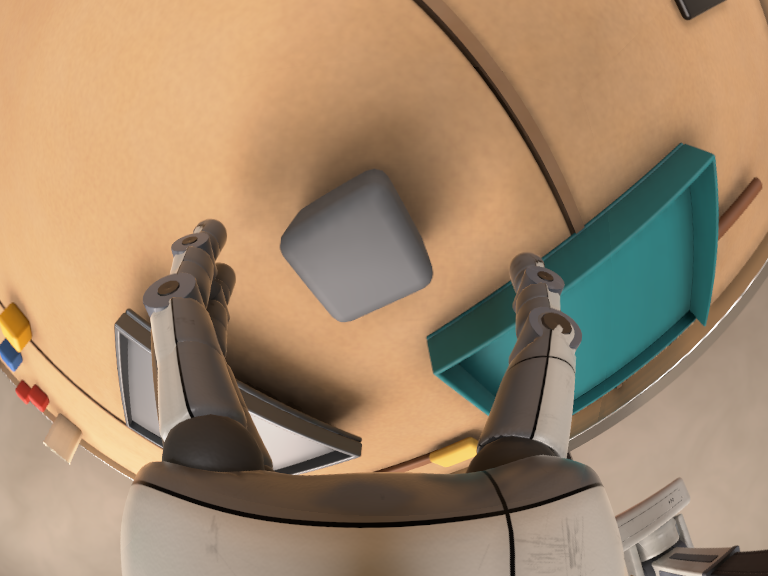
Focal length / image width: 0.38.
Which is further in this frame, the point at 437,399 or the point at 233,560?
the point at 437,399

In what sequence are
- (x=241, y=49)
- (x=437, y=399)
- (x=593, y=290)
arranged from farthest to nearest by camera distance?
1. (x=437, y=399)
2. (x=593, y=290)
3. (x=241, y=49)

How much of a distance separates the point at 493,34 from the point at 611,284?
195mm

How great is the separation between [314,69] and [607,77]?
168 mm

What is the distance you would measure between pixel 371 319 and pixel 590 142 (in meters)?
0.18

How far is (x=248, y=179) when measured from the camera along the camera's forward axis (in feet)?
0.46

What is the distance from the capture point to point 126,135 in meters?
0.11

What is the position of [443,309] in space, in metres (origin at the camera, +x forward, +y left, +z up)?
(0.192, -0.040, -0.014)

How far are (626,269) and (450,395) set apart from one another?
19.0 centimetres

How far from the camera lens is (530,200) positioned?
5.92 inches

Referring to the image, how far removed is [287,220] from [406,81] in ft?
0.32

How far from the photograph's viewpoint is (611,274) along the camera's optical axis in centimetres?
17.6

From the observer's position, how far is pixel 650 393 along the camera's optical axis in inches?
9.98

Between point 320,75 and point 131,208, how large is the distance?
15.1 centimetres

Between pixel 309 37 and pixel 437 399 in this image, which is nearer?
pixel 309 37

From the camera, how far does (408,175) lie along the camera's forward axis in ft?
0.47

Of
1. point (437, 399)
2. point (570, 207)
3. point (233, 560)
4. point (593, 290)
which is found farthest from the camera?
point (437, 399)

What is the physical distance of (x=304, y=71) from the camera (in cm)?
11.0

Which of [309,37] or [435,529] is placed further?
[309,37]

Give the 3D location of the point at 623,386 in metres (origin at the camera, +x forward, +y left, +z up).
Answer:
(0.274, -0.314, -0.129)

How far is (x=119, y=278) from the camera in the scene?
16.8cm

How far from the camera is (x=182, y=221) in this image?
0.15m

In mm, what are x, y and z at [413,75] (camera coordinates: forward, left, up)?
(113, -14, 102)
